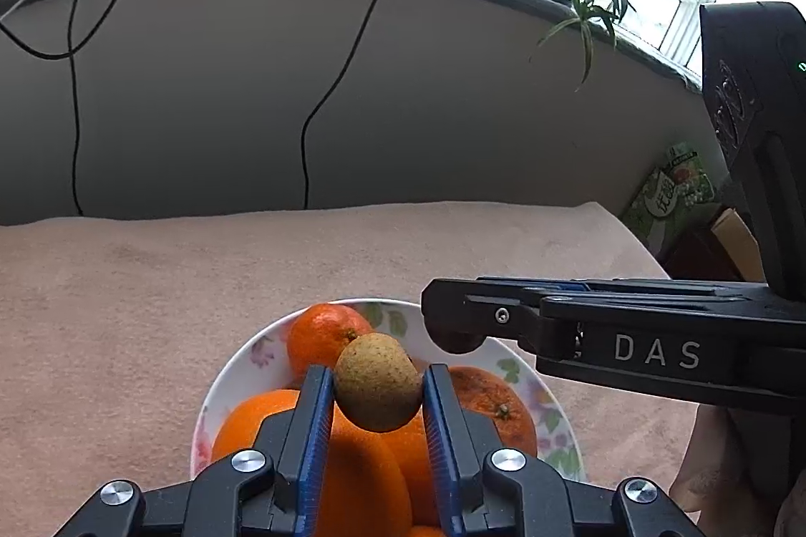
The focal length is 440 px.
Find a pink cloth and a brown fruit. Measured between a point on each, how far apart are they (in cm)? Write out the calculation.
Pink cloth: pixel (34, 361), depth ~ 17.4 cm
Brown fruit: pixel (376, 377), depth ~ 11.5 cm
Offset in the image plane ~ 18.0 cm
Depth offset = 17.4 - 11.5 = 5.9 cm
Total distance = sqrt(offset in the image plane**2 + depth offset**2) = sqrt(18.0**2 + 5.9**2) = 18.9 cm
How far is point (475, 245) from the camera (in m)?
0.347
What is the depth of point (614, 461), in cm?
22.3
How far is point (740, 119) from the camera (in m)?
0.090
